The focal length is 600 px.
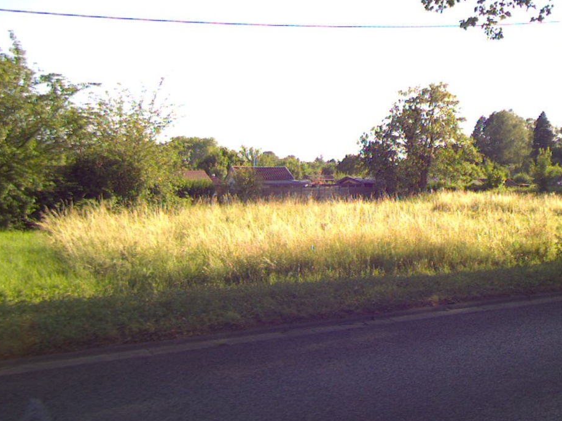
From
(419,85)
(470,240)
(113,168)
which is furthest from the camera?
(419,85)

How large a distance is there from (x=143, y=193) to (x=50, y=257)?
18461 mm

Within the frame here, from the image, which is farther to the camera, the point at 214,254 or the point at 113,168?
the point at 113,168

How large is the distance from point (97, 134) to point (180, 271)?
19.7 m

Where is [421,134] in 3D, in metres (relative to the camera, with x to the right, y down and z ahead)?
(12.85, -6.63, 53.86)

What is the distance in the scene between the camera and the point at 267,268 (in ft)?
49.3

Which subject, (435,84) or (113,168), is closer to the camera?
(113,168)

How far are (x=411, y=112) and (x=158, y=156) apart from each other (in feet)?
90.6

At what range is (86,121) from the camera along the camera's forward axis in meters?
32.5

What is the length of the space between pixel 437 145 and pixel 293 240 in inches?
1573

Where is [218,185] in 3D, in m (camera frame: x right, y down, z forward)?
(-4.66, -1.89, 46.37)

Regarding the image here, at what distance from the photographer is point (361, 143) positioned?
54494mm

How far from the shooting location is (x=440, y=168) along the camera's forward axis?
2223 inches

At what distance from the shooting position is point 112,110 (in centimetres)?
3271

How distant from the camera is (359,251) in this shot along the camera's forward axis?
1667 centimetres

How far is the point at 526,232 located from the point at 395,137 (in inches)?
1368

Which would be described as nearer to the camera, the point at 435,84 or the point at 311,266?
the point at 311,266

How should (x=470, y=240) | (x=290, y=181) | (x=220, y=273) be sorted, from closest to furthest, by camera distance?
(x=220, y=273), (x=470, y=240), (x=290, y=181)

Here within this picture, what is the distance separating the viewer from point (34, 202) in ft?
107

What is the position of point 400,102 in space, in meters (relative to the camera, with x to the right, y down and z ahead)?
(12.00, -10.36, 59.33)

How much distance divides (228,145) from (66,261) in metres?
46.5

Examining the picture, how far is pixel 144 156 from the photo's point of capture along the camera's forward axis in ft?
104

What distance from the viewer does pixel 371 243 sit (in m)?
17.0
